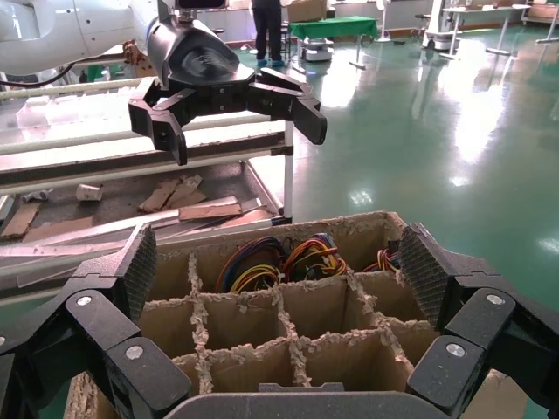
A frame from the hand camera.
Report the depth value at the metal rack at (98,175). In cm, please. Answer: Depth: 106.0 cm.
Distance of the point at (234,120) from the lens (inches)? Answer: The point at (234,120) sits about 43.3 in away.
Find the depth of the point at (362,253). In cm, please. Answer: 56.4 cm or so.
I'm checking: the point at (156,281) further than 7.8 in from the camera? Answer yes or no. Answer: yes
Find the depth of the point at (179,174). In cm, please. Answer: The depth is 182.7 cm.
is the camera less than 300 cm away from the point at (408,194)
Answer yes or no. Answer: yes
